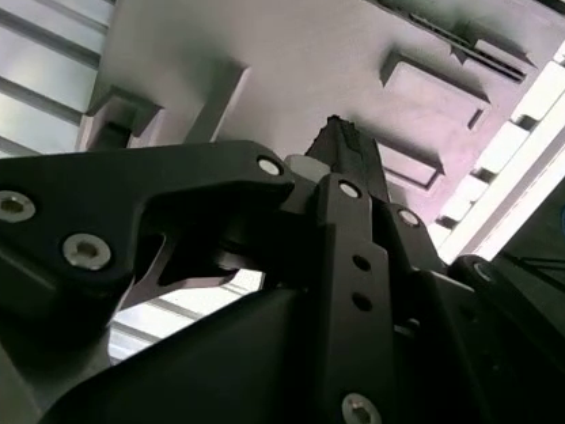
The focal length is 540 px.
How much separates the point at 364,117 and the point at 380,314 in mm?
227

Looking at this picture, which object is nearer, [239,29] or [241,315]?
[241,315]

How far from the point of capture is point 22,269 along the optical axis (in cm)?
7.0

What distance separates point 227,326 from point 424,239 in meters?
0.060

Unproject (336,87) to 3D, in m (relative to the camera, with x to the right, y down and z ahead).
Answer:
(0.029, -0.068, 0.291)

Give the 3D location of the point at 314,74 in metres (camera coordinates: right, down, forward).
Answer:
(0.017, -0.074, 0.287)

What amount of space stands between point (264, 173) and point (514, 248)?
4.435 ft

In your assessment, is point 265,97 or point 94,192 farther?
point 265,97

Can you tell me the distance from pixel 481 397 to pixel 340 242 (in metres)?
0.035

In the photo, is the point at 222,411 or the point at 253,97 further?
the point at 253,97

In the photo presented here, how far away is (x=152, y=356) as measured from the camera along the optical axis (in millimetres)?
70

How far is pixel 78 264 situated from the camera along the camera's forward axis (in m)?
0.073

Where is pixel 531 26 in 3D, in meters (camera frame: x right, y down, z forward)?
(0.127, -0.094, 0.263)

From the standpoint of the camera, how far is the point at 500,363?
83 mm

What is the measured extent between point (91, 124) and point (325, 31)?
5.06 inches

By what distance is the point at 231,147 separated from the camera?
116 mm

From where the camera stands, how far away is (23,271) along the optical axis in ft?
0.230

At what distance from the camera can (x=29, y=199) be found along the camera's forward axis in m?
0.079

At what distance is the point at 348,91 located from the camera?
0.291 meters

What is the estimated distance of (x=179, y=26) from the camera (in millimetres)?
280

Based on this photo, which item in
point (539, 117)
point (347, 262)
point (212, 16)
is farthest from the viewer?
point (539, 117)

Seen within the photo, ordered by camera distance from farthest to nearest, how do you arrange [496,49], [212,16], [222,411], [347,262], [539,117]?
[539,117] → [212,16] → [496,49] → [347,262] → [222,411]

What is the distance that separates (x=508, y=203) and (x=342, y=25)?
0.156 m
